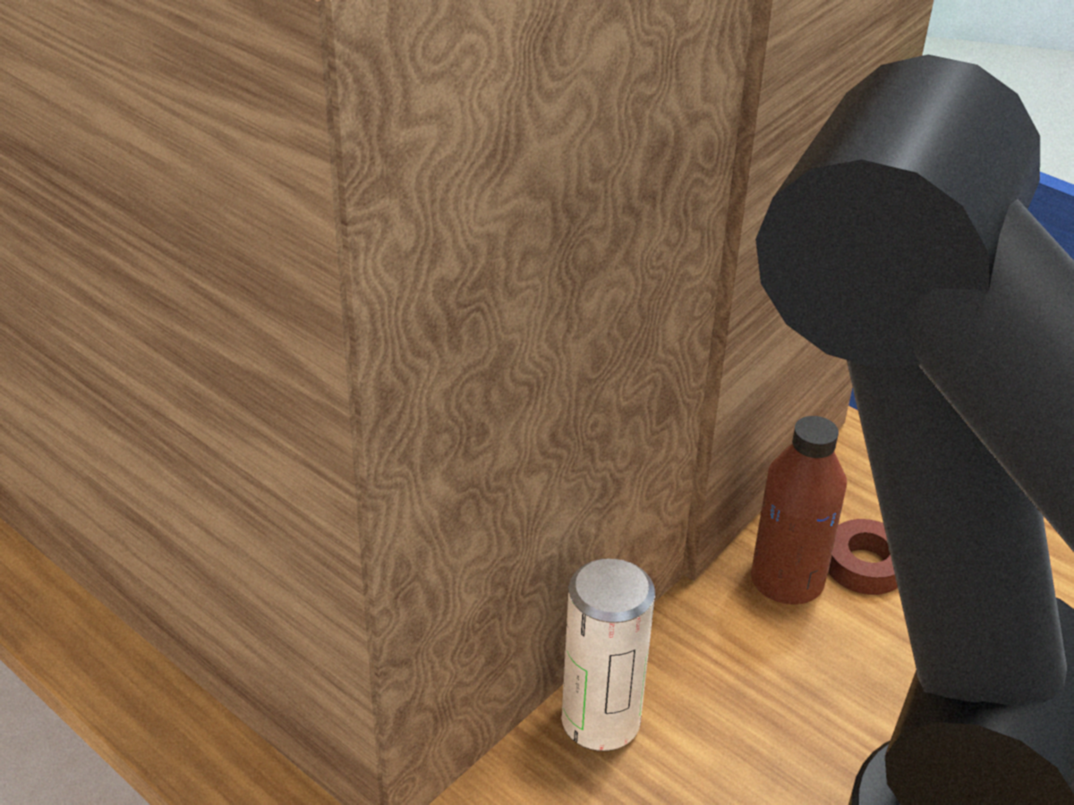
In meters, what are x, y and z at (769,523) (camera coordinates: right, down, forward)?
(0.166, 0.087, 1.015)

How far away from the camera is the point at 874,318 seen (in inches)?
24.72

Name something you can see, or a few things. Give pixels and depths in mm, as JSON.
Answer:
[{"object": "can", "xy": [606, 653], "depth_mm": 875}]

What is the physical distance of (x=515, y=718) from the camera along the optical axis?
0.949 meters

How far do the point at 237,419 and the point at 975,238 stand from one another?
1.255 ft

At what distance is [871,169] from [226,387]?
34.7 centimetres

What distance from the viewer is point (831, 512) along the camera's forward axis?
39.13 inches

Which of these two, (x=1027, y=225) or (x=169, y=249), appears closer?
(x=1027, y=225)

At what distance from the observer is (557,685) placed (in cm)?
97.7

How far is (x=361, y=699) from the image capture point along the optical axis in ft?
2.658

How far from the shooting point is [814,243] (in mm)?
620

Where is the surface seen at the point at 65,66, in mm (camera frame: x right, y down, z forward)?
(-230, -164, 693)

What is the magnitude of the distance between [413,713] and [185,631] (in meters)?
0.196

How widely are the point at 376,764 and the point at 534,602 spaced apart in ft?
0.459

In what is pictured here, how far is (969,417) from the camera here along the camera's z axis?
24.21 inches

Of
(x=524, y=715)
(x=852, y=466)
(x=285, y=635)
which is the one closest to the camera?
(x=285, y=635)

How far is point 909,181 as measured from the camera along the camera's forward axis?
0.583 m

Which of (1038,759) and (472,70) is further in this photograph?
(1038,759)
